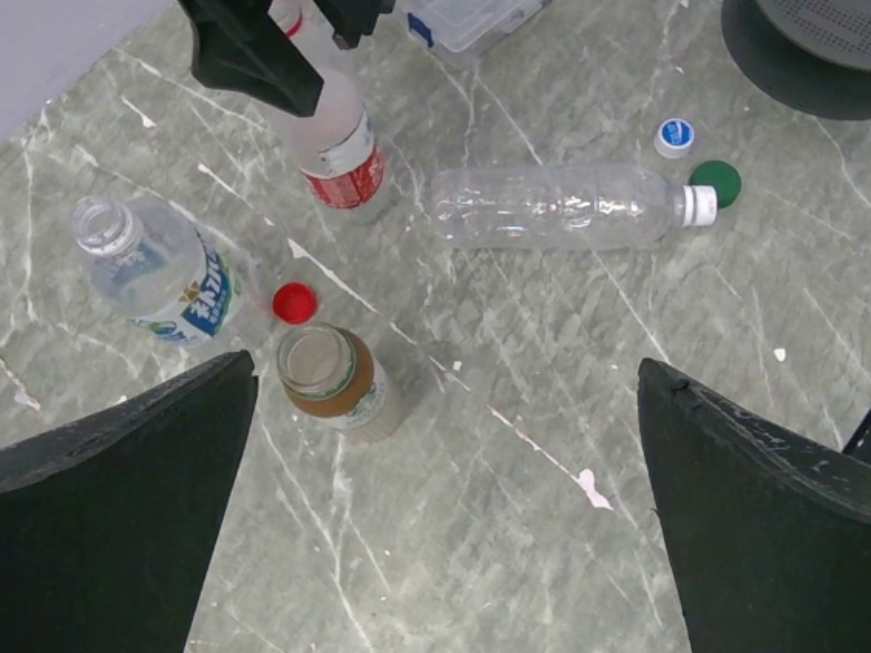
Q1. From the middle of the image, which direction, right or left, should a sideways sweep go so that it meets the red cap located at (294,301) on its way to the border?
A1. left

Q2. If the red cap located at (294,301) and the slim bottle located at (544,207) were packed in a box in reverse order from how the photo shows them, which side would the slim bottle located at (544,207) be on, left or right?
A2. left

